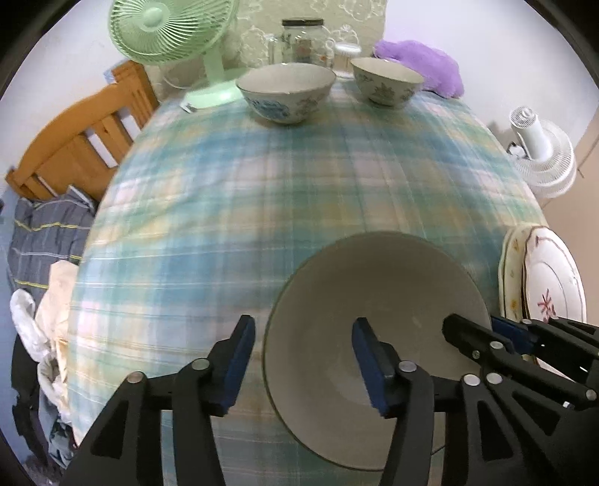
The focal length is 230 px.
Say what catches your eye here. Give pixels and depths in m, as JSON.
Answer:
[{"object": "green-flowered bowl", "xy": [388, 82], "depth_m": 0.233}, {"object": "blue-flowered bowl", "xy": [286, 94], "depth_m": 0.196}, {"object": "plain white bowl", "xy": [374, 284], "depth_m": 0.126}, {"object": "table", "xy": [262, 209], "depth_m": 0.211}]

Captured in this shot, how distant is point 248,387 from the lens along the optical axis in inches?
5.87

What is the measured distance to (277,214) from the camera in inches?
8.19

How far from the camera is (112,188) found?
9.45 inches

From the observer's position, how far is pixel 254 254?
0.192m

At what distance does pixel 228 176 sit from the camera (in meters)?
0.231

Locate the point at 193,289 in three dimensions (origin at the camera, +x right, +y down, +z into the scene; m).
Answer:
(-0.092, 0.025, 0.179)

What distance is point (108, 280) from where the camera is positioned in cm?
18.3

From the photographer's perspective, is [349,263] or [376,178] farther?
[376,178]

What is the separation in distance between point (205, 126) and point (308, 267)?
1.010 ft

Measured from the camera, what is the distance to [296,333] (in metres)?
0.104

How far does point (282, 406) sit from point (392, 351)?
0.172 ft

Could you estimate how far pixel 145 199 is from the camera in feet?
0.739

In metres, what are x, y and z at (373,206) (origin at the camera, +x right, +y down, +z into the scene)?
(0.070, -0.052, 0.211)

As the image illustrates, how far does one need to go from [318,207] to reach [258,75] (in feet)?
0.725

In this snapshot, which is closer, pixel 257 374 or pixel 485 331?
pixel 485 331

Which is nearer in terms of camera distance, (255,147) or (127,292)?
(127,292)

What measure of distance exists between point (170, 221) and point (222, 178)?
0.241 feet
